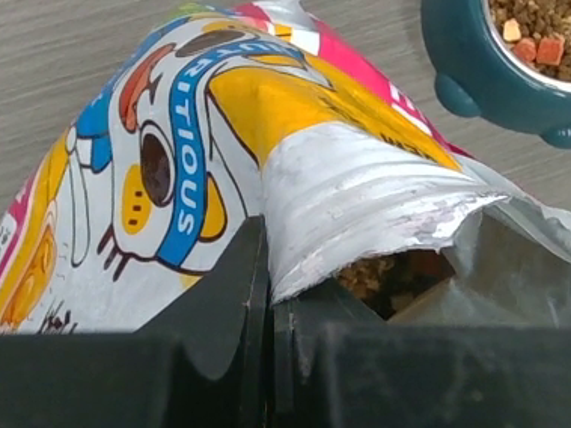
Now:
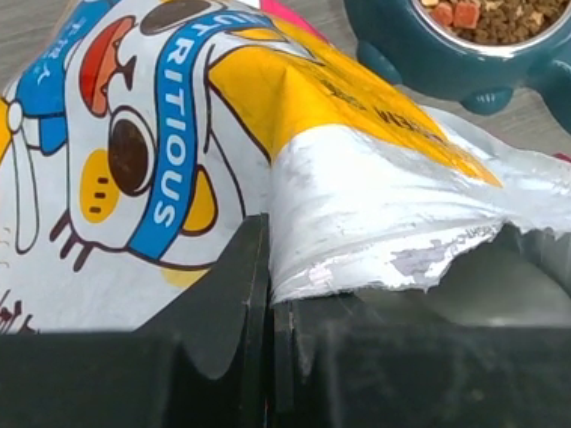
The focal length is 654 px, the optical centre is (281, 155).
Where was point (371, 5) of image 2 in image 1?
[451, 39]
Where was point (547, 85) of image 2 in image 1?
out of view
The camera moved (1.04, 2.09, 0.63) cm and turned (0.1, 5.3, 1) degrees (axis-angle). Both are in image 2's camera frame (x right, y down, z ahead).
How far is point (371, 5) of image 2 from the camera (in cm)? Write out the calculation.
Match in image 1: (451, 39)
Lens distortion: small
Without the rotation = (451, 39) rotated by (-0.1, -5.3, -1) degrees = (386, 40)
Shift in y = 40 - 5 = 35 px
Pixels from centre = 40 - 155 = -115 px
Depth = (focal length * move down - pixels from centre * move ahead) / shift = (654 * 2.09 - (-115) * 0.63) / 35 = (1366.86 - (-72.45)) / 35 = 1439.31 / 35 = 41.1 cm
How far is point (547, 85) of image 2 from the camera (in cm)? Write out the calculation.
Match in image 1: out of view, so can't triangulate
Depth by eye ≈ 43.7 cm
